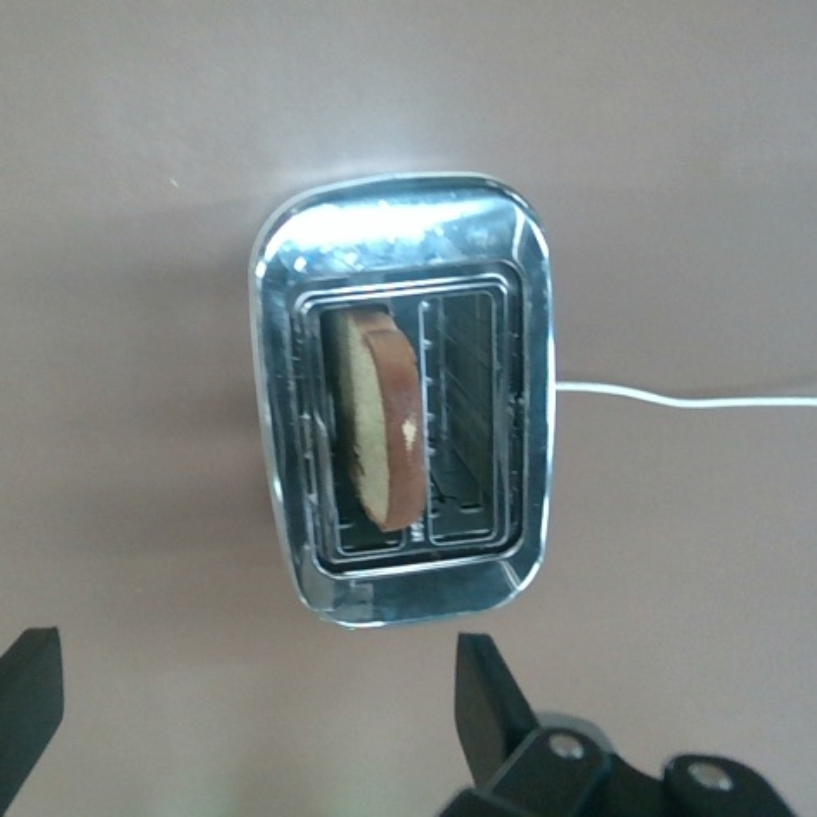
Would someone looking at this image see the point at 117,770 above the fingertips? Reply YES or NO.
NO
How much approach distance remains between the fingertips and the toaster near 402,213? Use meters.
Roughly 0.171 m
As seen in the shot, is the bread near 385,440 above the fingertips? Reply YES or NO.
YES
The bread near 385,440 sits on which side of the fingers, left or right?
Right
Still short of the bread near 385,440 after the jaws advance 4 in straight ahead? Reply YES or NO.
YES
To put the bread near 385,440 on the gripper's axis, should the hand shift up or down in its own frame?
Up
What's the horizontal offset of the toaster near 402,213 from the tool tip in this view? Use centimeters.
Right: 5.6 cm
